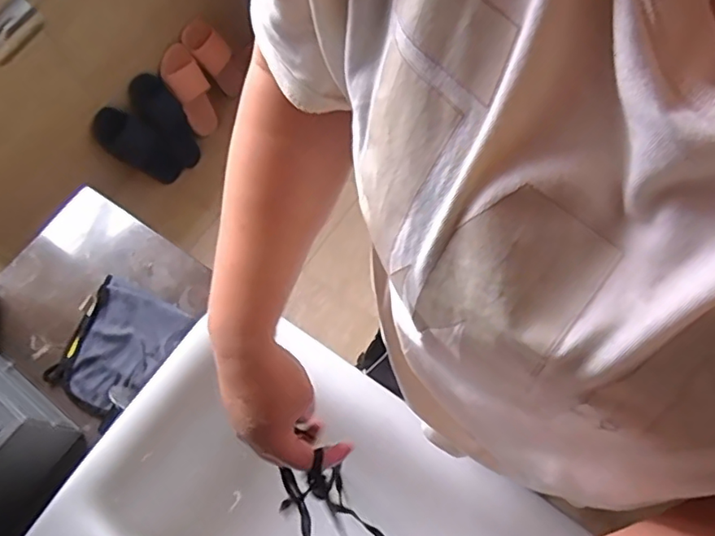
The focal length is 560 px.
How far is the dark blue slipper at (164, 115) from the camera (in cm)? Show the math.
Opposite edges: (133, 78), (198, 162)
Physical size across the view ≈ 30.3 cm
Apparent size = sqrt((198 - 133)^2 + (162 - 78)^2) = 106 px
Distance = focal length * physical size / apparent size = 560 * 30.3 / 106 = 160.1 cm
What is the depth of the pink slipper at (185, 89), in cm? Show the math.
Opposite edges: (167, 49), (215, 130)
Physical size across the view ≈ 27.3 cm
Apparent size = sqrt((215 - 167)^2 + (130 - 49)^2) = 94 px
Distance = focal length * physical size / apparent size = 560 * 27.3 / 94 = 162.6 cm
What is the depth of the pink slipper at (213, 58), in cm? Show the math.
Opposite edges: (185, 26), (240, 90)
Physical size across the view ≈ 24.7 cm
Apparent size = sqrt((240 - 185)^2 + (90 - 26)^2) = 84 px
Distance = focal length * physical size / apparent size = 560 * 24.7 / 84 = 164.7 cm
